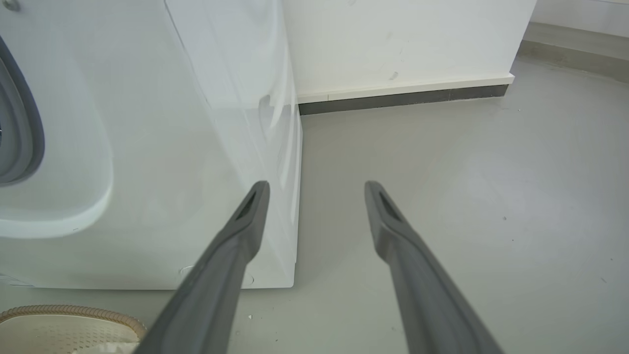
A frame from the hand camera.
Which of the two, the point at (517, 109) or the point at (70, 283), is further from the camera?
The point at (517, 109)
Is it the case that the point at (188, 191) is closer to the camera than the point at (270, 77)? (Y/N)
Y
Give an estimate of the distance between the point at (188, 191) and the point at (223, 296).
0.19 m
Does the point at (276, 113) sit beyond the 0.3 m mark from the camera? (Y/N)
Y
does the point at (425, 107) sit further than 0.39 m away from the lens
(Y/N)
Y
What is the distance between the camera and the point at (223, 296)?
0.06 m
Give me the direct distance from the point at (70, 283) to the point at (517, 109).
1.20 m
